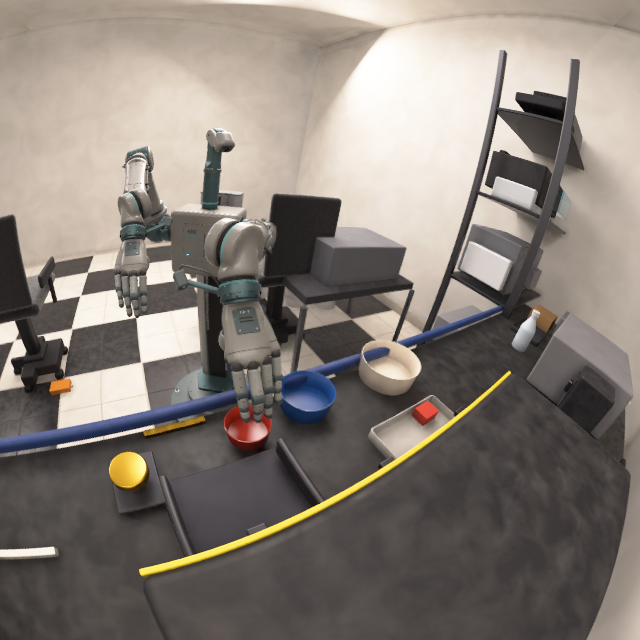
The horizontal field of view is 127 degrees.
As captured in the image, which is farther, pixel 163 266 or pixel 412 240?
pixel 163 266

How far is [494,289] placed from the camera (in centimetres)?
141.4

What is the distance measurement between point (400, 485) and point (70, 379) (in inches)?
78.99

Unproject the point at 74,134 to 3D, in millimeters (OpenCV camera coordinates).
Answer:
(-2983, -2254, 2088)

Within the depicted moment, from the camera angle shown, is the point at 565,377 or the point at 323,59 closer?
the point at 565,377

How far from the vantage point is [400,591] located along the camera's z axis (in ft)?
0.504

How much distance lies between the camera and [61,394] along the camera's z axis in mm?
1248

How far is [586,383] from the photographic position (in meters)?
0.549

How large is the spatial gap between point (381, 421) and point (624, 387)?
0.784 metres

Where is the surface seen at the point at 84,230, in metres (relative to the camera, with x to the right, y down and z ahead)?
(-3.111, -1.182, 2.812)

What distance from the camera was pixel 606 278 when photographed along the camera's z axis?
4.050 ft

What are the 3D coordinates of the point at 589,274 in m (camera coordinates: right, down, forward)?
(1.821, -0.308, 1.341)

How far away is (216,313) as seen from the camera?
131.7cm

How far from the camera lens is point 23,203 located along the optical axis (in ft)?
6.759

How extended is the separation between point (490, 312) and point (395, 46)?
306.0 centimetres

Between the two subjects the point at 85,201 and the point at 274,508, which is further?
the point at 85,201

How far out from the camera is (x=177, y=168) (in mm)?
3162

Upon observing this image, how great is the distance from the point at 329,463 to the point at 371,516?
11.87 inches

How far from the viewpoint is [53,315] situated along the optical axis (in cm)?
181.3

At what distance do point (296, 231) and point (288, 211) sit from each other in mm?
136

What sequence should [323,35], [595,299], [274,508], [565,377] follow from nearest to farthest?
1. [274,508]
2. [565,377]
3. [595,299]
4. [323,35]

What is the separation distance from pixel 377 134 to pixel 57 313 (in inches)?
143.79

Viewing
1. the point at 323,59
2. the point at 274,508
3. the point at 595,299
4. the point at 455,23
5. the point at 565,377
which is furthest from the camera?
the point at 323,59
